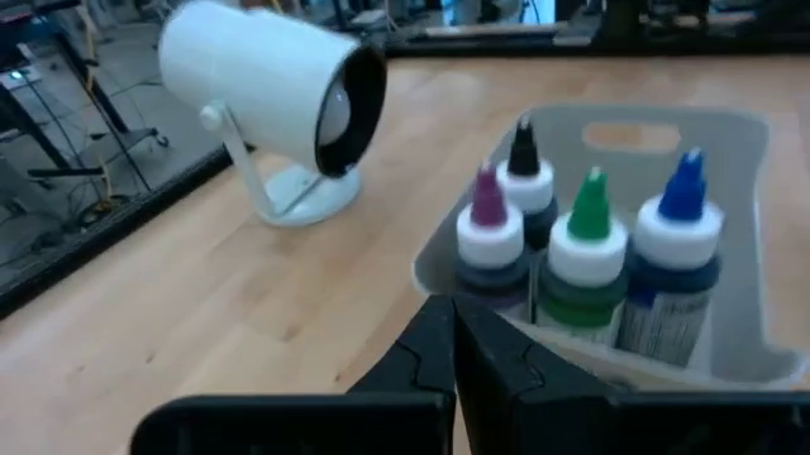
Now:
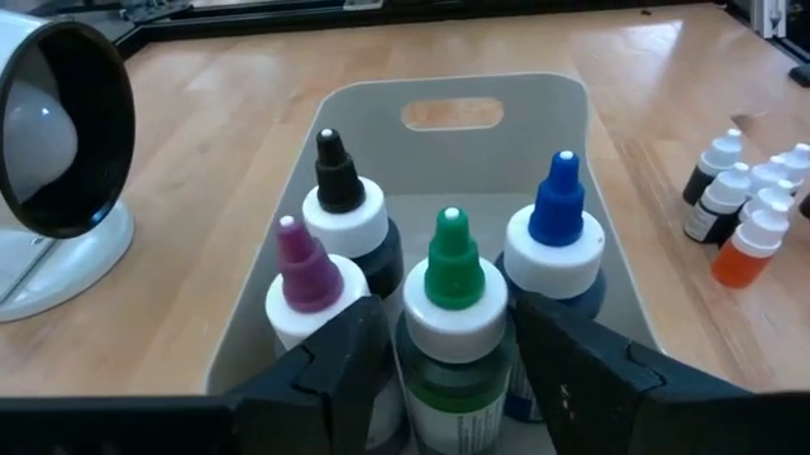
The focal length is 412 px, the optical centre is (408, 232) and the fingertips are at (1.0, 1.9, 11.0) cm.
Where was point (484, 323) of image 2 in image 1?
[602, 254]
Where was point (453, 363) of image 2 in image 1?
[575, 285]
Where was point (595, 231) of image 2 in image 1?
[712, 221]
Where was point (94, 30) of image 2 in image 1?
[378, 48]
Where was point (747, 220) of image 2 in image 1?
out of view
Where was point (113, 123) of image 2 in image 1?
[370, 111]
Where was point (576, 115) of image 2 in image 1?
[754, 149]
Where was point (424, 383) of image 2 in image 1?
[551, 296]
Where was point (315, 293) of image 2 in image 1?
[491, 221]
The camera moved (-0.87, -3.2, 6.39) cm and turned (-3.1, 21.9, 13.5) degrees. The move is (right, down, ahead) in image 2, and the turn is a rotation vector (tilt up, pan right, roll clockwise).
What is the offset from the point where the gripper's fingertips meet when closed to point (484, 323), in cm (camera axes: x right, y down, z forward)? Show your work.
In image 1: (602, 254)
Lens distortion: small
With the camera's turn undone = (602, 254) rotated by (3.1, -21.9, -13.5) degrees = (430, 207)
Disparity in y = 207 - 323 = -116 px
Pixels from centre = 207 - 232 = -25 px
Depth = (focal length * move down - pixels from centre * move ahead) / disparity = (412 * (-3.2) - (-25) * 6.39) / (-116) = (-1318.4 - (-159.75)) / (-116) = -1158.65 / (-116) = 10.0 cm
Right of the camera = (x - centre x) * depth / focal length = (484 - 408) * 10.0 / 412 = 1.8 cm
Down from the camera = (y - centre y) * depth / focal length = (323 - 232) * 10.0 / 412 = 2.2 cm
Offset = (right, down, depth) - fingertips = (1.8, 2.2, 10.0) - (1.0, 1.9, 11.0) = (0.8, 0.3, -1.0) cm
Between the fingers? yes
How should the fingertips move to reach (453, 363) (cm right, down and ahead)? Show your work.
In image 1: (575, 285)
Lens distortion: small
With the camera's turn undone = (575, 285) rotated by (3.1, -21.9, -13.5) degrees = (415, 240)
Disparity in y = 240 - 363 = -123 px
Pixels from centre = 240 - 232 = 8 px
Depth = (focal length * move down - pixels from centre * move ahead) / disparity = (412 * (-3.2) - 8 * 6.39) / (-123) = (-1318.4 - 51.12) / (-123) = -1369.52 / (-123) = 11.1 cm
Right of the camera = (x - centre x) * depth / focal length = (453 - 408) * 11.1 / 412 = 1.2 cm
Down from the camera = (y - centre y) * depth / focal length = (363 - 232) * 11.1 / 412 = 3.5 cm
Offset = (right, down, depth) - fingertips = (1.2, 3.5, 11.1) - (1.0, 1.9, 11.0) = (0.2, 1.6, 0.1) cm
Between the fingers? maybe
